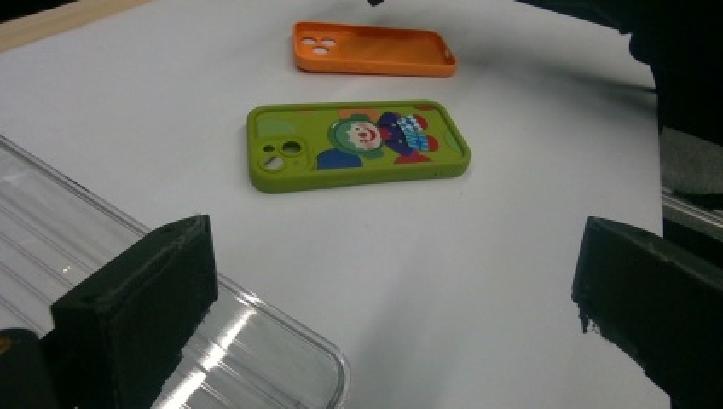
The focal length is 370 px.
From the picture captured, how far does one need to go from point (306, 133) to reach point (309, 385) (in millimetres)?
159

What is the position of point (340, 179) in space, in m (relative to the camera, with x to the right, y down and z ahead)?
(-0.014, -0.016, 0.236)

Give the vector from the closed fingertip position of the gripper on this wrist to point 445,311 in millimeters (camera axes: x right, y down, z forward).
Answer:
(35, 49, 81)

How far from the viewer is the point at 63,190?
0.21 meters

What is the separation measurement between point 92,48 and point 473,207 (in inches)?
13.29

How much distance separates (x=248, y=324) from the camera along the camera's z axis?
17.7 centimetres

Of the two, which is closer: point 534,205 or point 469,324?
point 469,324

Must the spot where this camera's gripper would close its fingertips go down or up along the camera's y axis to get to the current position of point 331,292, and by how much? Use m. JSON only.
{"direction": "down", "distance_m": 0.038}

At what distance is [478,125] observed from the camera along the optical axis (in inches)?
12.08

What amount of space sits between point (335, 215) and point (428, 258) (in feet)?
0.20

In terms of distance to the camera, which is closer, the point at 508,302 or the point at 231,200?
the point at 508,302

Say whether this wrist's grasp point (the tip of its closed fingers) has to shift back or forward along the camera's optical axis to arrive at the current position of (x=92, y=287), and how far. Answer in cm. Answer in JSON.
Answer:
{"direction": "back", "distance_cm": 5.6}

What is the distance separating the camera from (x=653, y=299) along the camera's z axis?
68 millimetres

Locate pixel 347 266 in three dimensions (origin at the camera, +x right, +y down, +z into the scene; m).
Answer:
(-0.008, 0.034, 0.204)

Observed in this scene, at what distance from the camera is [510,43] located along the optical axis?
0.41 m

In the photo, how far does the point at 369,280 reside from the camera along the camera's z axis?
20.0 cm

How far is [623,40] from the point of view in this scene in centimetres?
45.7

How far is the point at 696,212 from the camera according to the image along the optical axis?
45.87 inches

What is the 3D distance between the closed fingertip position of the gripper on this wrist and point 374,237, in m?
0.11

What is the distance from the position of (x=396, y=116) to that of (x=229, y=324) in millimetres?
185

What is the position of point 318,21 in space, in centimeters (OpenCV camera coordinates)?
(-4.7, -19.6, 39.4)

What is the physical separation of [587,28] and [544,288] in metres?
0.42

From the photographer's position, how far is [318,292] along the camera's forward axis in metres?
0.19

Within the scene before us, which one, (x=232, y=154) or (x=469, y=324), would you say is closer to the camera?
(x=469, y=324)

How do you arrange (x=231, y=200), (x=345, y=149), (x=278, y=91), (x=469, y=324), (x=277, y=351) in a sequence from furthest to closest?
(x=278, y=91) > (x=345, y=149) > (x=231, y=200) > (x=469, y=324) > (x=277, y=351)

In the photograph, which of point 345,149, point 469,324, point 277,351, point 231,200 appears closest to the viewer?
point 277,351

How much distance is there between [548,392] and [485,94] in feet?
0.83
